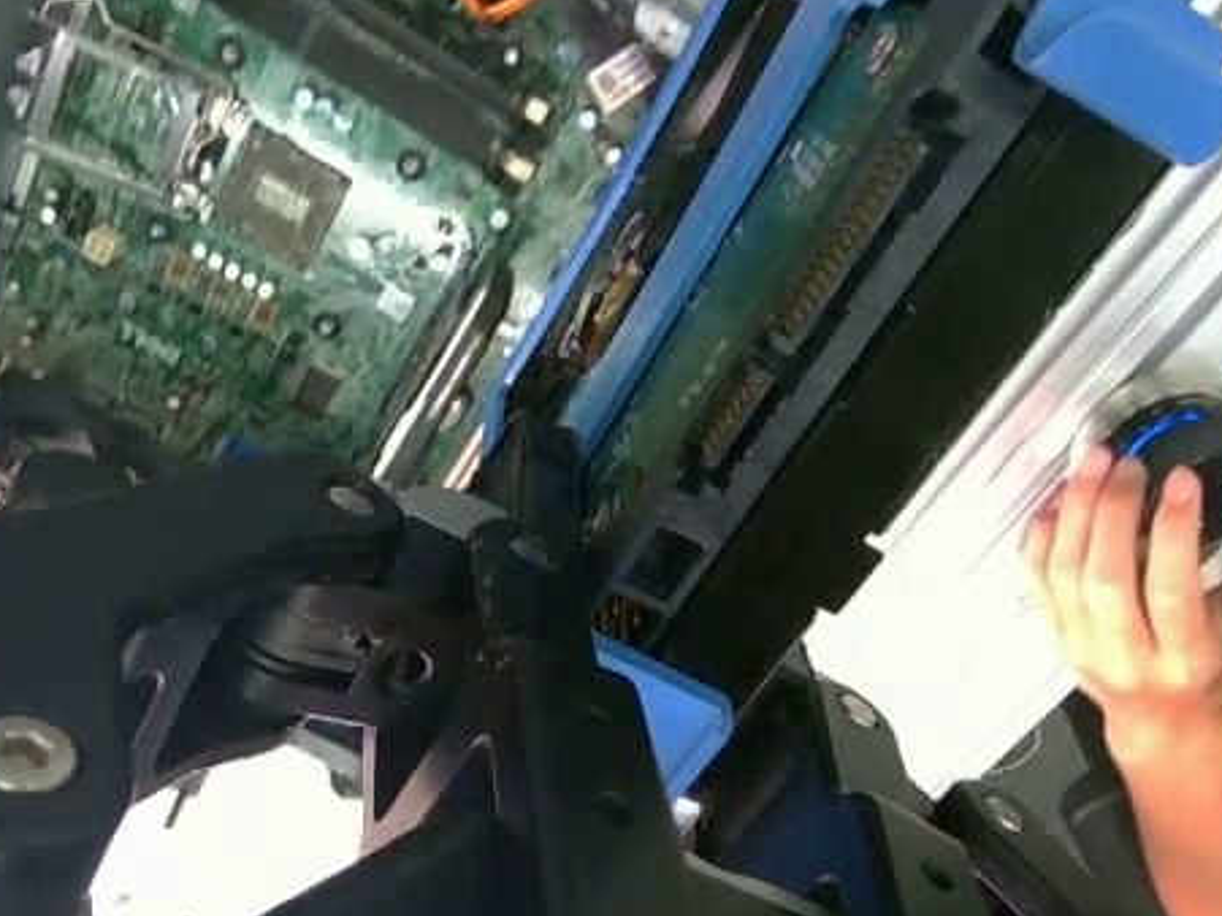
> I'm curious how wide the small square chip at x=283, y=196 is. (Unit: meters) Leave out the unit.
0.041
> What distance separates the small square chip at x=283, y=196 from the camera in meters? Leave out the unit.
0.415
